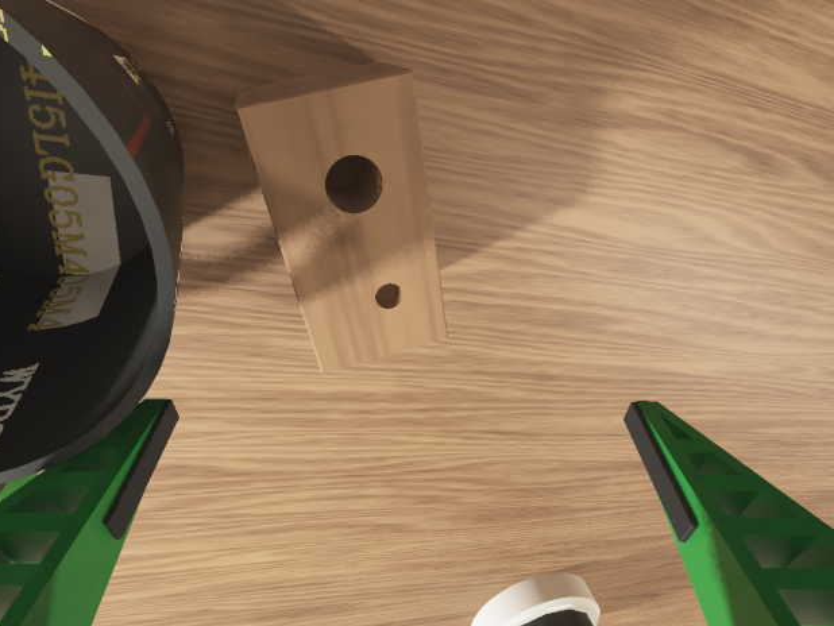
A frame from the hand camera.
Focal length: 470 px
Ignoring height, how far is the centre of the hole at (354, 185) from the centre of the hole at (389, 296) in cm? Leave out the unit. 3.3
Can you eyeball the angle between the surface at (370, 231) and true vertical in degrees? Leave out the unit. 90
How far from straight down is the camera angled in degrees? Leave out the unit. 34
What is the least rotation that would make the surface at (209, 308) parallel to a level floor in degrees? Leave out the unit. 0
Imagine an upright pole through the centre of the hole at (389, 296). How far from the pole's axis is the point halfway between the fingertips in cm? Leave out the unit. 1.3
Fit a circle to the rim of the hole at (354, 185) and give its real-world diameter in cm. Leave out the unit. 1.4
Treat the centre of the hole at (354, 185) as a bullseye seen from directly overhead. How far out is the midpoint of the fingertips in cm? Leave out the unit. 4.4
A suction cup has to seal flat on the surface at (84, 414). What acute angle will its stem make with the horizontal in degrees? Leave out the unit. 5
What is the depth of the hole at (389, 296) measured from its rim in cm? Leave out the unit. 0.6
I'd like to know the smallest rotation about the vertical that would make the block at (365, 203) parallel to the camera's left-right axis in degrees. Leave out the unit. 82
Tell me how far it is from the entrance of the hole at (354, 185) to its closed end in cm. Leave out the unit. 2.6
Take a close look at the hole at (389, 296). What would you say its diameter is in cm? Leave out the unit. 0.8
